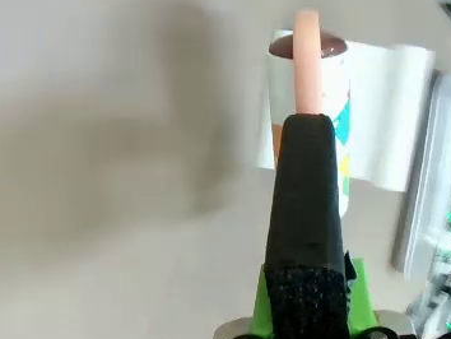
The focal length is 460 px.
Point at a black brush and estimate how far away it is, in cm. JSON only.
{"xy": [303, 268], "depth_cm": 10.5}
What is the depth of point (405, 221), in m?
0.752
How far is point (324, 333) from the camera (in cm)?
11.0
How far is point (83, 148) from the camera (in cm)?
20.6
